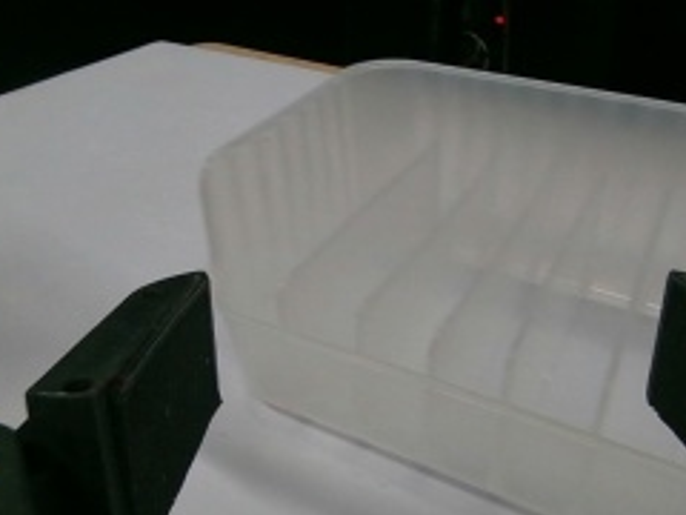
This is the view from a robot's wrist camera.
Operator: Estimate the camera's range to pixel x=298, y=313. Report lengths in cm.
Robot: 20.7
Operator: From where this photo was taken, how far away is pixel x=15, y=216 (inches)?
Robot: 14.4
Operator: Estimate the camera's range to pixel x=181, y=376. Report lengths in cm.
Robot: 8.5
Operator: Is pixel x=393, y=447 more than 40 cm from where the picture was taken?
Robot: No
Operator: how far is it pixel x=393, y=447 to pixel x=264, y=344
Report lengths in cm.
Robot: 5.5
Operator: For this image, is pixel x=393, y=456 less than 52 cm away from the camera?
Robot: Yes
